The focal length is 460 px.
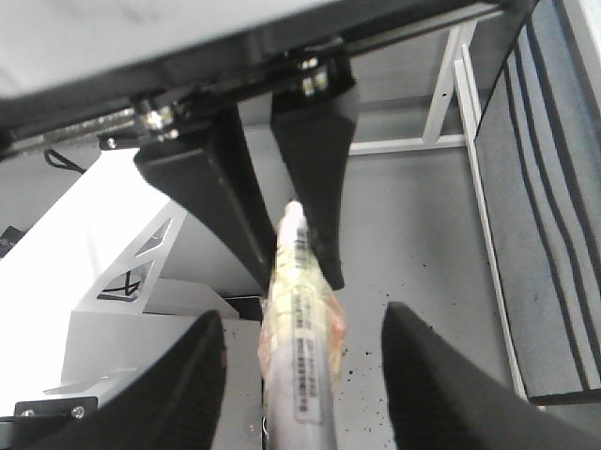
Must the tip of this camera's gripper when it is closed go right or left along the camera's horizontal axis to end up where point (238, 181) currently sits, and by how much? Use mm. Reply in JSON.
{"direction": "left", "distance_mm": 20}

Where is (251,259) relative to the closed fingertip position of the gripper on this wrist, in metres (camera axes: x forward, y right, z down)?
(0.024, -0.017, -0.018)

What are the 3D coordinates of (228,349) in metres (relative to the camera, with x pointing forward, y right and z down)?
(0.102, -0.017, 0.030)

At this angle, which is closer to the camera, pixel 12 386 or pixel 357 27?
pixel 357 27

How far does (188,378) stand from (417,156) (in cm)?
121.4

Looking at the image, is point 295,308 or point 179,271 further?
point 179,271

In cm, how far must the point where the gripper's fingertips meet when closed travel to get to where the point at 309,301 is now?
1.0

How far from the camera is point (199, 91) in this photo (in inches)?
4.59

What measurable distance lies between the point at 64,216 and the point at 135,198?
7.9cm

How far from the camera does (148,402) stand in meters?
0.074

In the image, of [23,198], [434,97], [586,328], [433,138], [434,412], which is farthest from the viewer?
[23,198]

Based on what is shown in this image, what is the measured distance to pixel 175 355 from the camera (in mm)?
90

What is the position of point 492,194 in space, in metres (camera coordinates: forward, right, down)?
(0.664, 0.270, -0.030)

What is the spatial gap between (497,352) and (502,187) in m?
0.565

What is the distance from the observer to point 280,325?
113 mm

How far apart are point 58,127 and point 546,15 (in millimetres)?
505

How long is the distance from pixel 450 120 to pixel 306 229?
105.0 cm

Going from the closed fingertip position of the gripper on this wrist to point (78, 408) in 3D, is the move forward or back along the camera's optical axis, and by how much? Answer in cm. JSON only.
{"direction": "forward", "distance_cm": 20.2}

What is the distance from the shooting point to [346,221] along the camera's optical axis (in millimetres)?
1196

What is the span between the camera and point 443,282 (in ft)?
3.625

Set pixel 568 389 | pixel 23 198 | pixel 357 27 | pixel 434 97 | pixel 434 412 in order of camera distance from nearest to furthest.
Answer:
pixel 434 412, pixel 357 27, pixel 568 389, pixel 434 97, pixel 23 198

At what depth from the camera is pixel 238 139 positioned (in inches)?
5.84

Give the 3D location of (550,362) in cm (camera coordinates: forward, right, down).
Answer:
(51.4, 27.3, 16.3)

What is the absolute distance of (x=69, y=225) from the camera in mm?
460

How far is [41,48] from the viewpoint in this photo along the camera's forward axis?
100 mm

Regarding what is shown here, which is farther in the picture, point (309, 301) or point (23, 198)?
point (23, 198)
